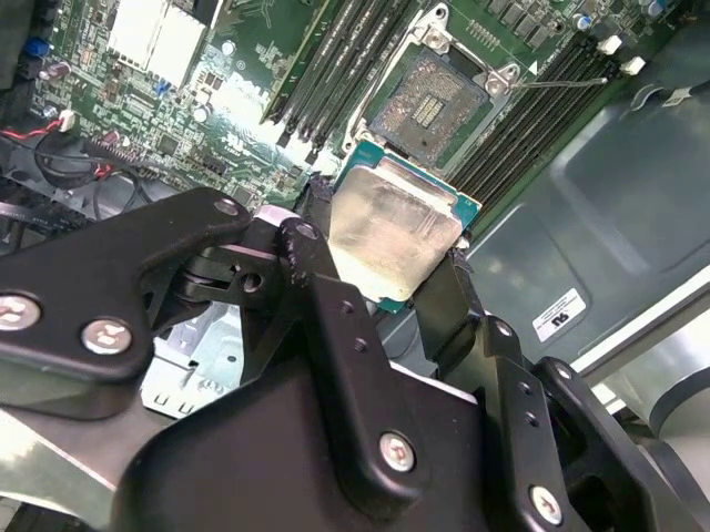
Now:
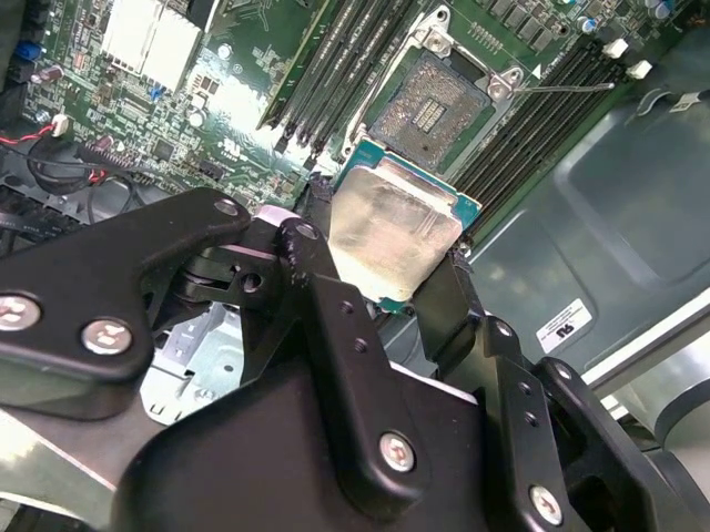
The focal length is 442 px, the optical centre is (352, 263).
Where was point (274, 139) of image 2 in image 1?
[276, 134]
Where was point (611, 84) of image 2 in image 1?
[606, 79]
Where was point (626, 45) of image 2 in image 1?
[620, 42]
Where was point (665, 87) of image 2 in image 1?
[657, 82]
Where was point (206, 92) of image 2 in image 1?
[210, 88]
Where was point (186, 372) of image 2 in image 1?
[191, 363]
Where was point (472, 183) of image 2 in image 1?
[470, 177]
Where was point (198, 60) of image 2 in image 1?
[202, 56]
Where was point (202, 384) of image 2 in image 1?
[206, 374]
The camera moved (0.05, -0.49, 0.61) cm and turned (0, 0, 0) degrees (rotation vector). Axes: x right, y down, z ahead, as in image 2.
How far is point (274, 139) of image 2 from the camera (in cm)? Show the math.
In image 1: (276, 134)
Lens distortion: small
Without the rotation = (276, 134) rotated by (0, 0, 0) degrees = (276, 134)
Parallax in y = 134 - 139 = -5 px, too small to triangulate
Estimated depth ≈ 28.2 cm
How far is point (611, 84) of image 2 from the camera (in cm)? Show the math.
In image 1: (606, 79)
Lens distortion: small
Without the rotation = (606, 79) rotated by (0, 0, 0) degrees = (606, 79)
Parallax in x = 606 - 611 = -5 px, too small to triangulate
Estimated depth ≈ 25.5 cm
